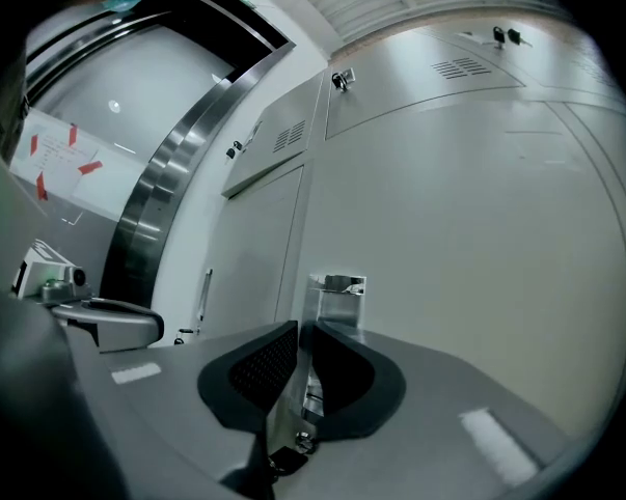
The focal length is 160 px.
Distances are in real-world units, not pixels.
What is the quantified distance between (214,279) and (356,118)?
35.0cm

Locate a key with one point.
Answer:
(291, 461)

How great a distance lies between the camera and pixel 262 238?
0.667 ft

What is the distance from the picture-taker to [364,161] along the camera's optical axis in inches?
5.38

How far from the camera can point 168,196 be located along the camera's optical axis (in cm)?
27.6

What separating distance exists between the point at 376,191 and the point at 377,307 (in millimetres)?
90

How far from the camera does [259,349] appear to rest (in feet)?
0.216

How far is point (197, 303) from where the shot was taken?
294 mm

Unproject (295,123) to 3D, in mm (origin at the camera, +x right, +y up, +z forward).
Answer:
(-34, 253, 263)

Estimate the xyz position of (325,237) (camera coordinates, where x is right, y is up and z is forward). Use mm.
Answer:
(11, 12, 139)

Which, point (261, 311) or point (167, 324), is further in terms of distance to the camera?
point (167, 324)

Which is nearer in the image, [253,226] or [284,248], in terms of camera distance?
[284,248]

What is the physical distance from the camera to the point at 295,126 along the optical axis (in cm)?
25.9

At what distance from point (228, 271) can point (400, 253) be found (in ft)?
0.795

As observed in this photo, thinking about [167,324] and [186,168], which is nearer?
[167,324]

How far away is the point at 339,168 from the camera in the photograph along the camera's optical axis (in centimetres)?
15.4

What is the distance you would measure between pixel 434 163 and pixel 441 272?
83mm

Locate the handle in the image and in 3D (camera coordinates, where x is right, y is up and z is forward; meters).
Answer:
(338, 298), at (0.019, -0.035, 0.112)

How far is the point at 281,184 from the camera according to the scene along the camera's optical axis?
0.714 feet
